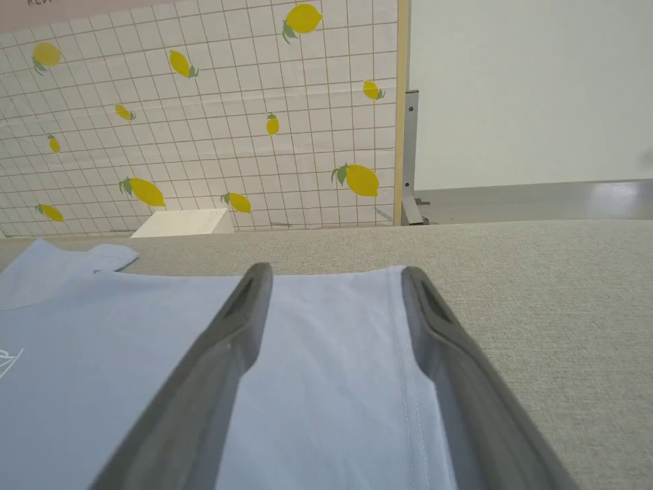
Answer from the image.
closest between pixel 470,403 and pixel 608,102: pixel 470,403
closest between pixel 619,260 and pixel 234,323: pixel 234,323
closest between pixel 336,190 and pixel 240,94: pixel 240,94
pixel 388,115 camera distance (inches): 30
